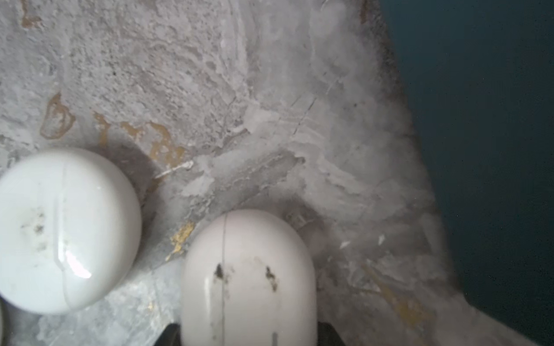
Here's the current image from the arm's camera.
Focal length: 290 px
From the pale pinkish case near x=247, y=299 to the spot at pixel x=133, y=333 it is 0.054 meters.
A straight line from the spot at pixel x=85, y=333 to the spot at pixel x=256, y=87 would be 0.103 meters long.
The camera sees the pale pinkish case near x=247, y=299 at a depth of 0.075 meters.
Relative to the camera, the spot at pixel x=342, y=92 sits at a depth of 0.110 meters.
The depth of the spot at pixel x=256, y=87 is 0.110 meters.
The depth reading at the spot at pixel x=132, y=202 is 0.094 meters.
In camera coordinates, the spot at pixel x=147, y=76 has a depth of 0.109 meters.
